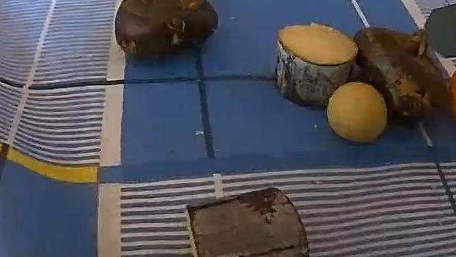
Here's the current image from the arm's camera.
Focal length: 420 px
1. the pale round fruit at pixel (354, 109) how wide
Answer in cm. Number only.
2.4
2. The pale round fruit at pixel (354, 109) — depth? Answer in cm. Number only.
15.5
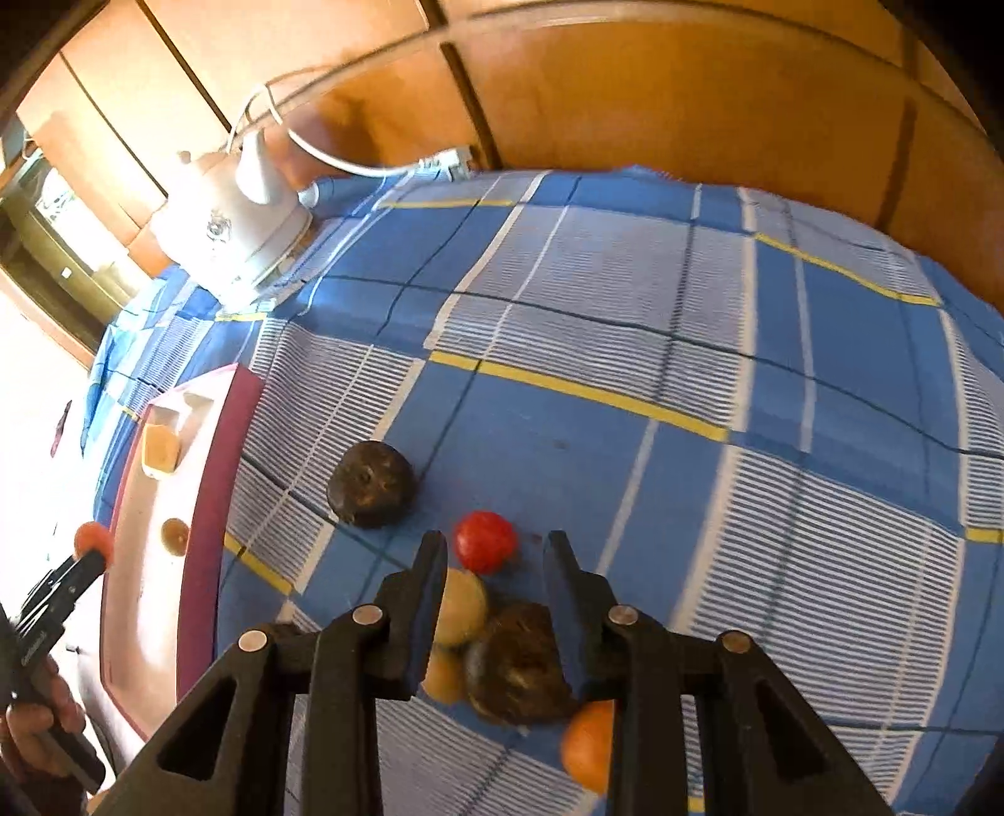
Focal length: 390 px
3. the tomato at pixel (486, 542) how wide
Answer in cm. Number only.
2.5
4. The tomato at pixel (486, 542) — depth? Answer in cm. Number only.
14.6
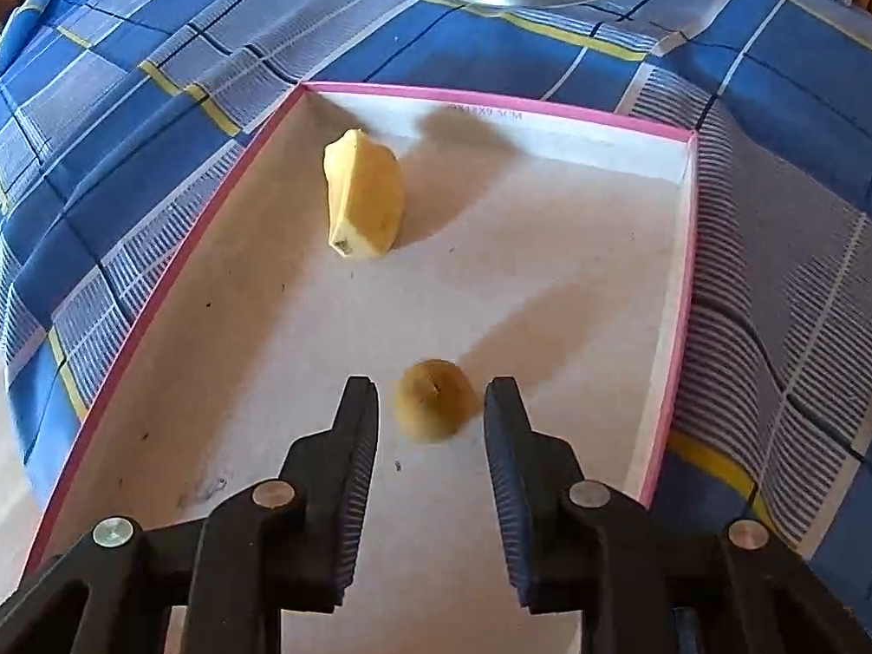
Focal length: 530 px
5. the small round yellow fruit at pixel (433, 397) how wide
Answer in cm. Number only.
2.7
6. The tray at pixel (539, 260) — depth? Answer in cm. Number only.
20.1
